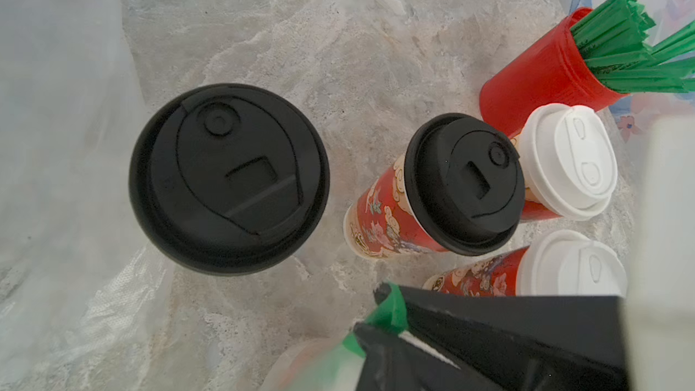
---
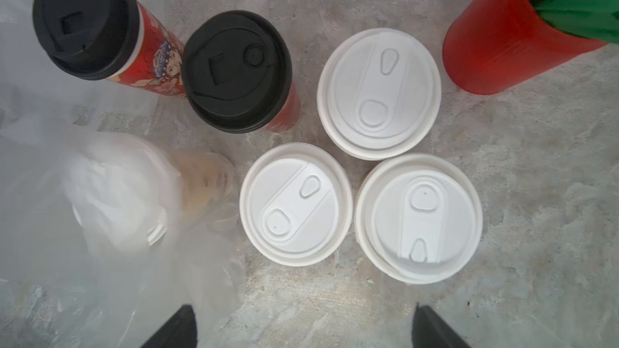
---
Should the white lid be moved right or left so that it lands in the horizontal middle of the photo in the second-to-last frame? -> left
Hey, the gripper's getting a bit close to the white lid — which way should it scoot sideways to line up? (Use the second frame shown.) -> right
